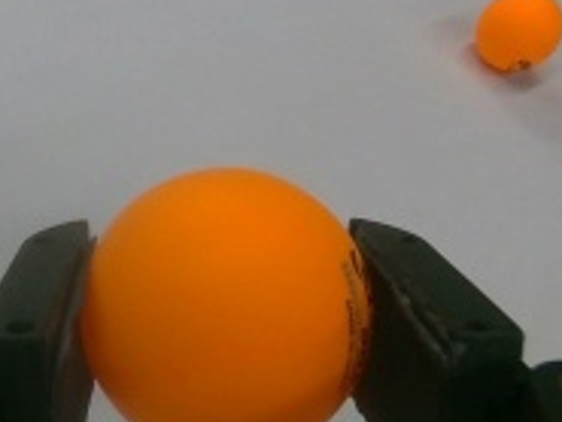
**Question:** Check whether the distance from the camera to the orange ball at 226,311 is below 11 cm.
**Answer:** Yep.

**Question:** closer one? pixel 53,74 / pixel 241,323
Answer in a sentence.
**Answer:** I'd say pixel 241,323.

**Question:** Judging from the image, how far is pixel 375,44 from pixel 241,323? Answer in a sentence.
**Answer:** It's about 31.4 cm.

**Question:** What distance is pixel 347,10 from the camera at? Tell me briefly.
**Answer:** Estimated at 37.3 cm.

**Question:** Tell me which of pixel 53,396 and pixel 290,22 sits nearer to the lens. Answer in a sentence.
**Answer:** Pixel 53,396 is closer to the camera.

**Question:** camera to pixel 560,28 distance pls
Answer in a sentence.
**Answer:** The depth is 35.7 cm.

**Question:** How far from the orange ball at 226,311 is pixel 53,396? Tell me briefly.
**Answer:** Roughly 2.2 cm.

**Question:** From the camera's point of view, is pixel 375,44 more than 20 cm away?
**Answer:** Yep.

